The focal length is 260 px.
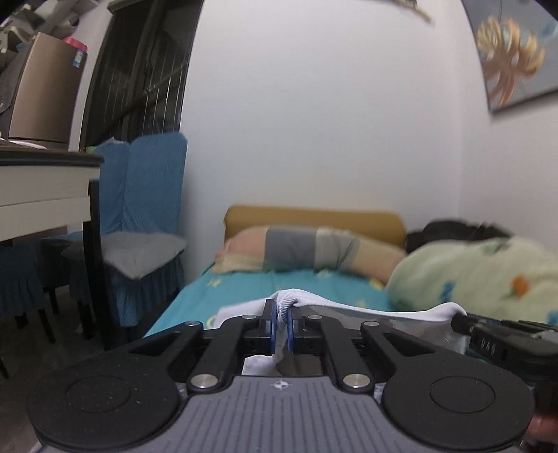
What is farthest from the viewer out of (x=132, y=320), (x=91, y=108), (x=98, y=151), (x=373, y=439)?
(x=91, y=108)

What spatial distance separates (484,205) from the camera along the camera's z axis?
93.6 centimetres

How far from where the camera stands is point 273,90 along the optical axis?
1.18 m

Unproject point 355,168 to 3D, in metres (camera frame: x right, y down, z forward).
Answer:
(0.349, -0.363, 1.193)

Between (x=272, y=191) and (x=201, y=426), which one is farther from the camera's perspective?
(x=272, y=191)

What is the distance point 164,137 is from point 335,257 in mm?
984

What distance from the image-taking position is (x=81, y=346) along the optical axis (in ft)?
2.78

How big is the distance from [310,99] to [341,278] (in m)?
0.91

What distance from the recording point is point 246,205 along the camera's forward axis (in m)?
1.28

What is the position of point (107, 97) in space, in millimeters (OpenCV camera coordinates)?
(-1372, -1145, 1447)

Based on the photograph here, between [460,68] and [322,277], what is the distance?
1.41m

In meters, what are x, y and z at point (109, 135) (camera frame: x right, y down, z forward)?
(-1.275, -0.795, 1.482)

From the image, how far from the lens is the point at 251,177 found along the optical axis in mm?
1265

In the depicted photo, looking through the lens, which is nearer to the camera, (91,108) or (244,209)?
(244,209)

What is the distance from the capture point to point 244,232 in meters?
0.90

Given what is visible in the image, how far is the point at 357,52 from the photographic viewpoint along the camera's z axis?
3.512ft

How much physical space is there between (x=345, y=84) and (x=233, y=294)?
1.14 meters

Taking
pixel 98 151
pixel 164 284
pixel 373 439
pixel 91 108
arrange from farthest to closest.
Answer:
pixel 91 108 → pixel 98 151 → pixel 164 284 → pixel 373 439

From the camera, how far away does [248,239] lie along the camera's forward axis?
33.65 inches

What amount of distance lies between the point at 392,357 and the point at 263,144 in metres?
1.28

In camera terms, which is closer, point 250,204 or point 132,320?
point 132,320

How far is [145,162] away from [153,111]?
573mm

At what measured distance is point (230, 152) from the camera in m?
1.26
